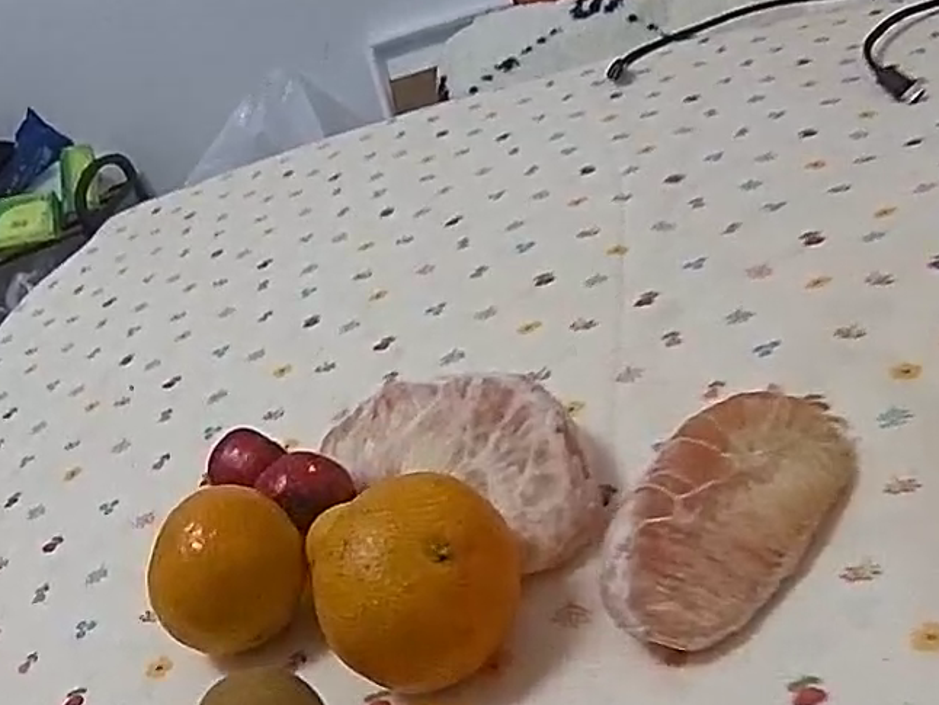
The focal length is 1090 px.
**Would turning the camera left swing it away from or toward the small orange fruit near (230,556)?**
toward

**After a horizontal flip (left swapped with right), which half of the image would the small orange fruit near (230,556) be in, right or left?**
right

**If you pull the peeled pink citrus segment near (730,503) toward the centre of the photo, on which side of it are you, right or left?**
left

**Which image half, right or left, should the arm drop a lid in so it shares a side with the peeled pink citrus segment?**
right

